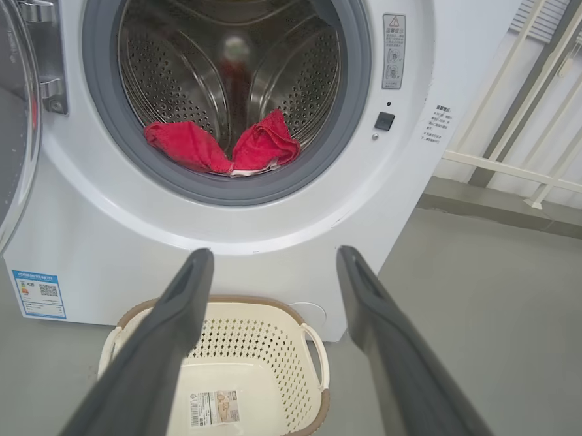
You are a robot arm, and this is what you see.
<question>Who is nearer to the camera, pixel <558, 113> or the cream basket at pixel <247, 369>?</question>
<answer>The cream basket at pixel <247, 369>.</answer>
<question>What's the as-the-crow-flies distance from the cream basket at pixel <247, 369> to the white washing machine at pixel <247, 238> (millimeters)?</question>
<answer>About 241 mm.</answer>
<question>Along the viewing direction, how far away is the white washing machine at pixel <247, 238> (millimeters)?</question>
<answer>About 495 mm.</answer>
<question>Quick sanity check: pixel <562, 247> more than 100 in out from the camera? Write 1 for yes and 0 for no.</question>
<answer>0</answer>
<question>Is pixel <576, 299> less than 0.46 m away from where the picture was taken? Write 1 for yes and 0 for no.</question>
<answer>0</answer>
